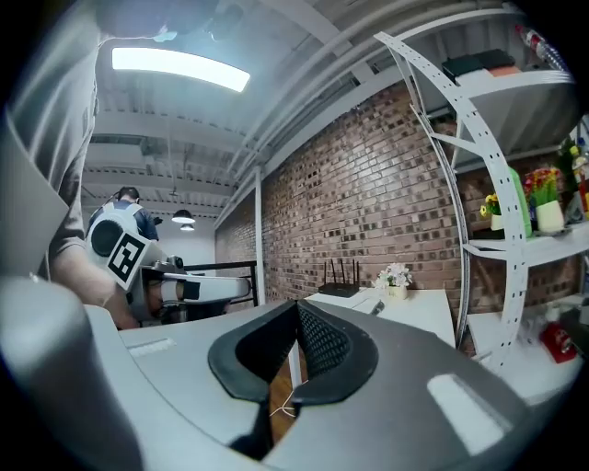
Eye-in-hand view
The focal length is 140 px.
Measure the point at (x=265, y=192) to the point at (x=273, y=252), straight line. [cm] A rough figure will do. 101
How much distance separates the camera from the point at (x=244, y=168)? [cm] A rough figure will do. 227
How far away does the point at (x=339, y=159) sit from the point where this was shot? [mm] 1184
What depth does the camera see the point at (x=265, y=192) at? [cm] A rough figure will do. 225
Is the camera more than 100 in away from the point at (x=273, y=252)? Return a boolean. false
